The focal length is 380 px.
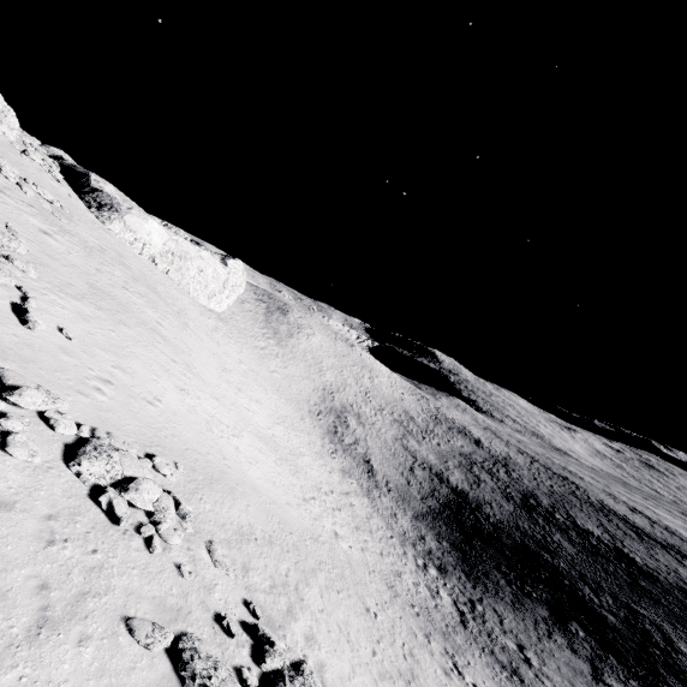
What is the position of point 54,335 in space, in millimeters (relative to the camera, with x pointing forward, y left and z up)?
(15482, 11388, 279)

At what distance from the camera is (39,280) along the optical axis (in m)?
17.7

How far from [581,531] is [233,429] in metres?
56.1

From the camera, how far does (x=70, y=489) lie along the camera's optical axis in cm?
997

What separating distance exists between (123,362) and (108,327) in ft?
8.83

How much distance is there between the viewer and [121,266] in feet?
106

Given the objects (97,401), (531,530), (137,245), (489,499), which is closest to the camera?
(97,401)

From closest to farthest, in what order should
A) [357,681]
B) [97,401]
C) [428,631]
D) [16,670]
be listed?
[16,670] → [357,681] → [97,401] → [428,631]

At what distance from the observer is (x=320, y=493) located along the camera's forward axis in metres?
32.3

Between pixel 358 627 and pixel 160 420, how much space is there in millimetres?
12714

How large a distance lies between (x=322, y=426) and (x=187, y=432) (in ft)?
112

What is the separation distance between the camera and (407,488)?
49.7 metres

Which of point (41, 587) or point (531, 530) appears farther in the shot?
point (531, 530)

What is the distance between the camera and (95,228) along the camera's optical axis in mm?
34729

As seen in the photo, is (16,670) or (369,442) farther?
(369,442)

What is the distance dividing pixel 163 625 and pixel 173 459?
8.02 metres

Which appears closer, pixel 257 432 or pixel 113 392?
pixel 113 392

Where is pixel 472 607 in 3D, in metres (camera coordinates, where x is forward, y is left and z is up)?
(30.17, -10.26, -20.96)

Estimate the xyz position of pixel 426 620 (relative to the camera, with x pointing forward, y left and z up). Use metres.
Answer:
(24.10, -5.29, -17.52)

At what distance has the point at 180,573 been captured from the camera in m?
10.7

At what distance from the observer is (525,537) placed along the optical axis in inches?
1881

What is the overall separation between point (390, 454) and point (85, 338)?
45716 millimetres

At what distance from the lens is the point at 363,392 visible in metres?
72.2
